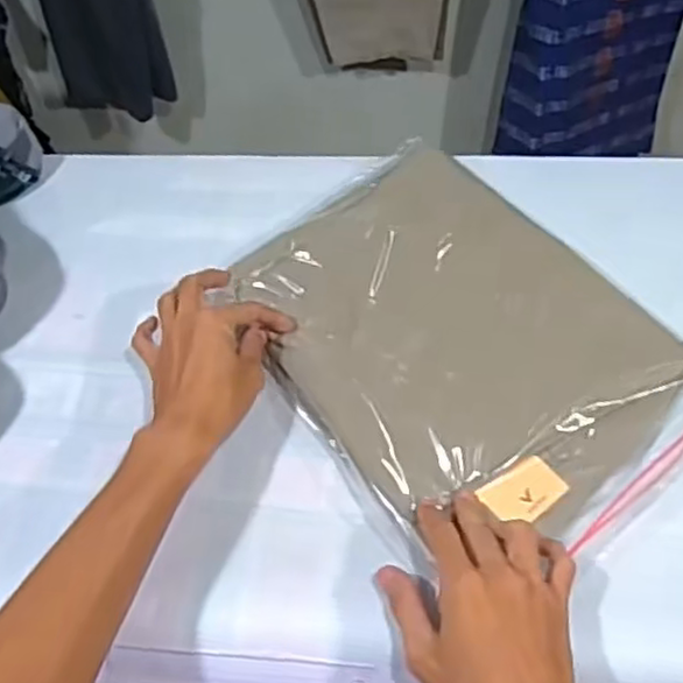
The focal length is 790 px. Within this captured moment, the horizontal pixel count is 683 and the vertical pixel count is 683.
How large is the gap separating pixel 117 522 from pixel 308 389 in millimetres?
179

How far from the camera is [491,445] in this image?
1.918 feet

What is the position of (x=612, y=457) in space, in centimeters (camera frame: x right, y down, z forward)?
(19.4, 8.2, 57.6)

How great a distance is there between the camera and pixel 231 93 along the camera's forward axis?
1764 mm

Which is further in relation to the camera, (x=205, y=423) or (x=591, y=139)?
(x=591, y=139)

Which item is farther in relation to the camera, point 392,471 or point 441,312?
point 441,312

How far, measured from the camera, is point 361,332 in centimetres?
62.7

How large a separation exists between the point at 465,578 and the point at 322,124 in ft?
4.954

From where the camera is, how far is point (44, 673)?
432 mm

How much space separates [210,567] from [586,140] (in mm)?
1410

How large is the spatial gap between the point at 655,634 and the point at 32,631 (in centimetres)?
37.7

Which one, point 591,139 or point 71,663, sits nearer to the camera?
point 71,663

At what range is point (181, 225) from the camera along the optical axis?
715 millimetres

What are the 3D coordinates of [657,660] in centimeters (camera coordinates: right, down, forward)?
(19.7, 19.8, 51.0)

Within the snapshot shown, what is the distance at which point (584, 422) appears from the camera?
22.48 inches

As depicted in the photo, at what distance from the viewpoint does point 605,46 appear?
5.015 feet

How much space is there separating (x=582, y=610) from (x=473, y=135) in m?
1.478

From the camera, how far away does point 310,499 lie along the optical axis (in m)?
0.589

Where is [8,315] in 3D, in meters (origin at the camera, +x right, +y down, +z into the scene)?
(-0.292, -0.023, 0.686)

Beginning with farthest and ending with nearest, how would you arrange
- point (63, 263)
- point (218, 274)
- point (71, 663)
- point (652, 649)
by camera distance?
1. point (63, 263)
2. point (218, 274)
3. point (652, 649)
4. point (71, 663)

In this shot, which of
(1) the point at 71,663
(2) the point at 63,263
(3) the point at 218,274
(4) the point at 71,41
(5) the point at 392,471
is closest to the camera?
(1) the point at 71,663

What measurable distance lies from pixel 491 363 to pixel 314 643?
0.241m

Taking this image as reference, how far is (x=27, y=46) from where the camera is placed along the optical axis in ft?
5.390
